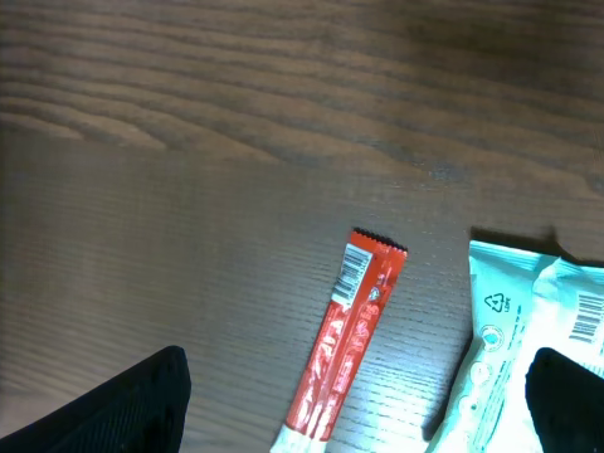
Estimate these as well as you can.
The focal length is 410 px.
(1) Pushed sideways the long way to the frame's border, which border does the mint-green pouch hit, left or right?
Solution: left
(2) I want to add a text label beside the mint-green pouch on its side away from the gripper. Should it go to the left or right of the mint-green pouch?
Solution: right
